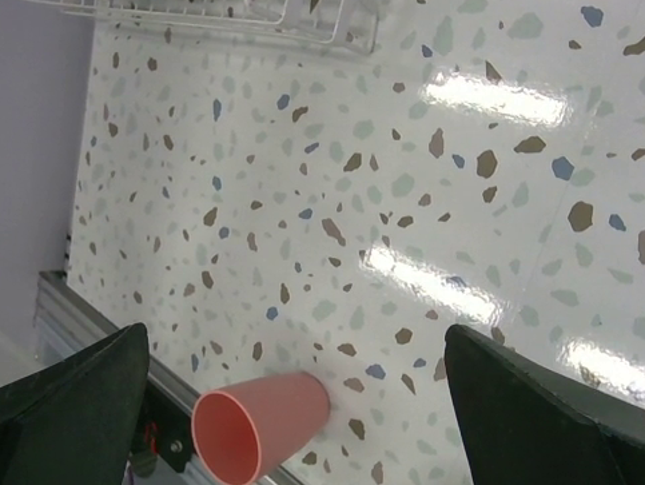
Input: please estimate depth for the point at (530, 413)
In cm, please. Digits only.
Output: 9.4
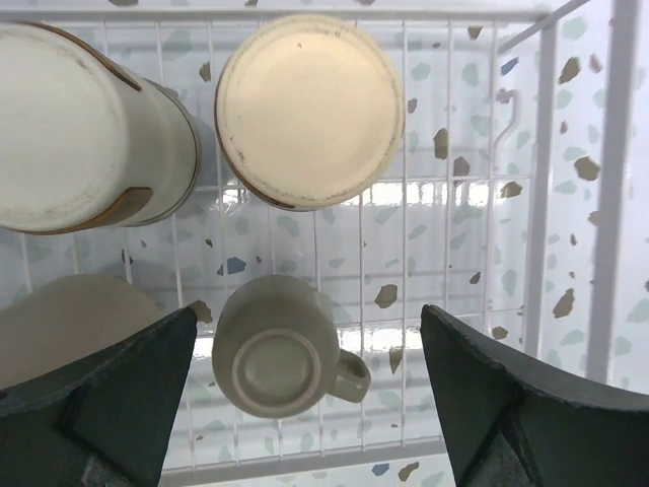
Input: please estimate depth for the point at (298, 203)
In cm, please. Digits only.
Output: 13.8
